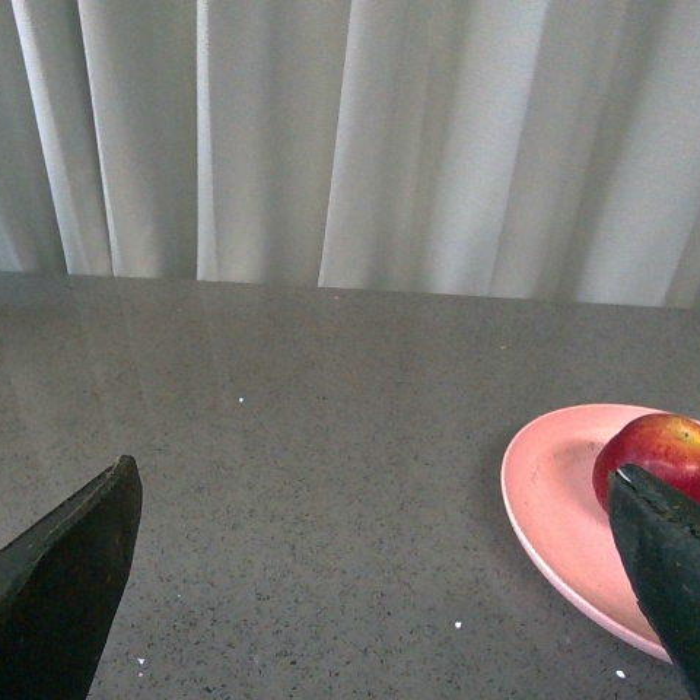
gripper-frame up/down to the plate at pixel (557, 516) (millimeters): down: 227
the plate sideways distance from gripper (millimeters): right: 160
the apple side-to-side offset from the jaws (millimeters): right: 209
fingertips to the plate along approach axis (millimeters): 216
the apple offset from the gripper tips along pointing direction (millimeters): 208
